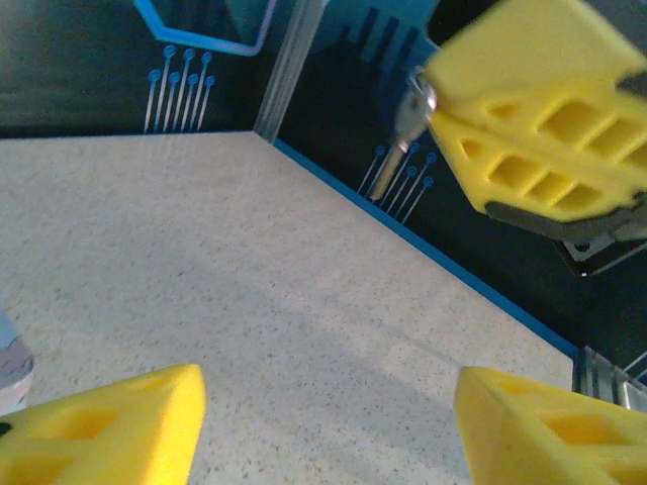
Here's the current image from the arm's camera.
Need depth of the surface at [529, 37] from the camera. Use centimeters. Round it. approx. 8 centimeters
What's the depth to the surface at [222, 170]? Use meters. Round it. approx. 0.63 meters
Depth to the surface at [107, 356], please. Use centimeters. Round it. approx. 30 centimeters
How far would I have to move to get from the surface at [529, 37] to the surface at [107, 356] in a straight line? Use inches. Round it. approx. 13 inches
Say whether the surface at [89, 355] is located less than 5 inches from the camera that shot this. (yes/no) no
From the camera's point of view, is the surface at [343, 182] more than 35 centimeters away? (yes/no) yes
